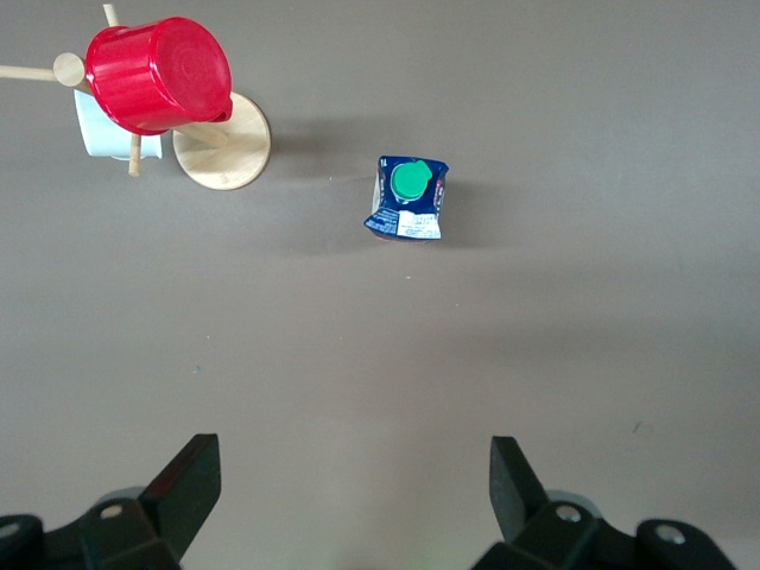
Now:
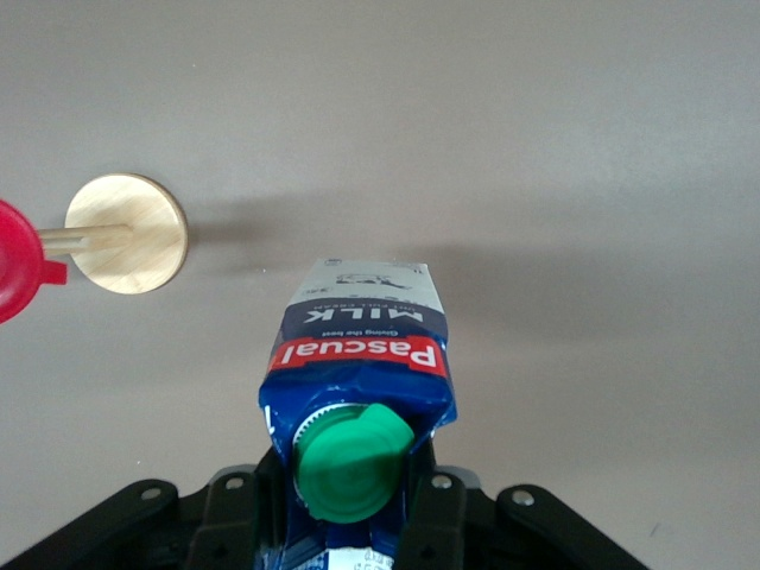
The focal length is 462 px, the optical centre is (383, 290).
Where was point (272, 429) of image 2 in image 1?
moved
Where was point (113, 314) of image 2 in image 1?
[202, 206]
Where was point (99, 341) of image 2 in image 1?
[188, 228]
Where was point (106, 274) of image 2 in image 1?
[201, 172]
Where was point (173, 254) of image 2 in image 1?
[259, 158]
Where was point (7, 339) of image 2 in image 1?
[114, 221]
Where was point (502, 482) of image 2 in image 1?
[511, 375]
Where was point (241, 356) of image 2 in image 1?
[304, 250]
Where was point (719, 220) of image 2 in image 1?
[701, 163]
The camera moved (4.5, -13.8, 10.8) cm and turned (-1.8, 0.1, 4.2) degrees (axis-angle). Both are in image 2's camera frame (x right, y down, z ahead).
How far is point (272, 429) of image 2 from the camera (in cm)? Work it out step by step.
Match in image 1: it moved, so can't triangulate
Depth ≈ 12.9 cm
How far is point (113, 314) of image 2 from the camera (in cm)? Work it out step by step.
Match in image 1: (202, 206)
Lens distortion: small
Without the rotation = (202, 206) rotated by (1.8, -0.1, -4.2) degrees = (194, 205)
Shift in y = 205 − 314 = -109 px
Pixels from centre = 205 − 290 = -85 px
Depth = (focal length × move down − pixels from centre × move ahead) / shift = (462 × (-13.8) − (-85) × 10.8) / (-109) = (-6375.6 − (-918)) / (-109) = -5457.6 / (-109) = 50.1 cm
